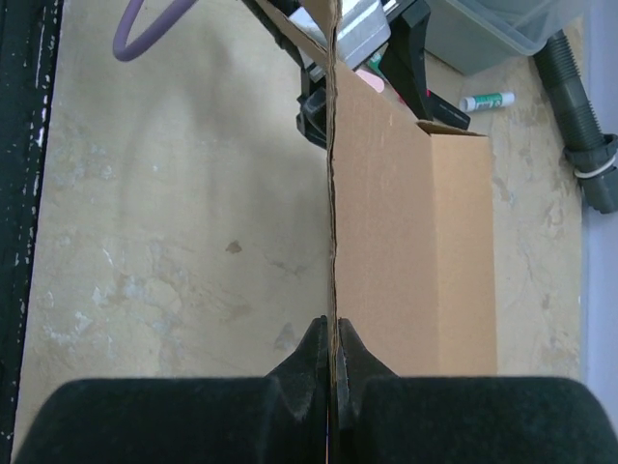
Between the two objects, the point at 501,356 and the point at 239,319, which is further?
the point at 501,356

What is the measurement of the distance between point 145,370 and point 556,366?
55.1cm

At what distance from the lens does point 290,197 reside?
18.97 inches

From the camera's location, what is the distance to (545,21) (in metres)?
0.421

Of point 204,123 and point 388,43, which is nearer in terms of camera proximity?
point 388,43

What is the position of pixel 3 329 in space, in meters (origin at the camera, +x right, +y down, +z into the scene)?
(-0.276, 0.088, 0.393)

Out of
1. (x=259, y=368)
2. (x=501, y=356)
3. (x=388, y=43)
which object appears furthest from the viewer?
(x=501, y=356)

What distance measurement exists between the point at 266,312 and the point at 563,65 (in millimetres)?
535

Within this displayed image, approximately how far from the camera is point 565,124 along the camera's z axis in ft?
1.938

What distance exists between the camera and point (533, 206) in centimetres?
58.8

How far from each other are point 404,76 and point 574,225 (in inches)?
17.21

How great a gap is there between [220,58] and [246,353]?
1.062 ft

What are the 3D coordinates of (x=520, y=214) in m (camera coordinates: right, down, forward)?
(0.304, -0.026, 0.581)

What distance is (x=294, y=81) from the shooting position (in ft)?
1.616

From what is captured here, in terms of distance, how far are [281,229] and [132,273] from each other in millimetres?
159

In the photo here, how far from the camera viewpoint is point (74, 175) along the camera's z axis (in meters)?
0.421

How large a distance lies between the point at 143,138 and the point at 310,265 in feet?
0.726

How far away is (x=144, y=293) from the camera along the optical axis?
43.2cm

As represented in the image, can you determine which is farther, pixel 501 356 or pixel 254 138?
pixel 501 356

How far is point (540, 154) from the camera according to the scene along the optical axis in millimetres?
599

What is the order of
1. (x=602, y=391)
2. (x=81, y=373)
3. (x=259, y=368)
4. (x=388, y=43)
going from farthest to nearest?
(x=602, y=391)
(x=259, y=368)
(x=81, y=373)
(x=388, y=43)

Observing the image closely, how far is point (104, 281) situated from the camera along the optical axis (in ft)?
1.384

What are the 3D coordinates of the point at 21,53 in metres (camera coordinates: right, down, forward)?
(-0.270, -0.168, 0.412)
